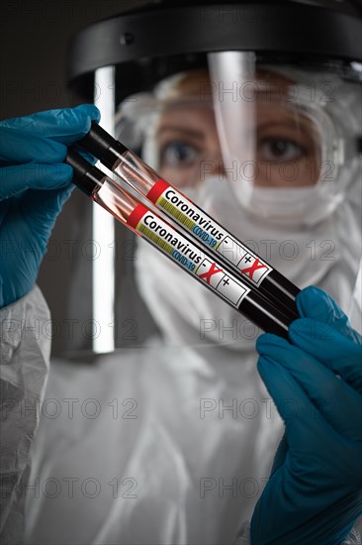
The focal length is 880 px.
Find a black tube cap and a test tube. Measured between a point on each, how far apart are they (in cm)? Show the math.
Black tube cap: at (102, 146), depth ≈ 45.1 cm
Test tube: at (176, 247), depth ≈ 43.5 cm
Gap across the image ≈ 6.5 cm
Depth gap = 45.1 - 43.5 = 1.6 cm
Total distance = √(gap across the image² + depth gap²) = √(6.5² + 1.6²) = 6.7 cm
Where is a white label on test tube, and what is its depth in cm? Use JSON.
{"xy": [187, 255], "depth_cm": 43.4}
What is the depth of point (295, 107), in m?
0.626
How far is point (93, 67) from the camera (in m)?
0.566
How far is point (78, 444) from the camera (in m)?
0.653
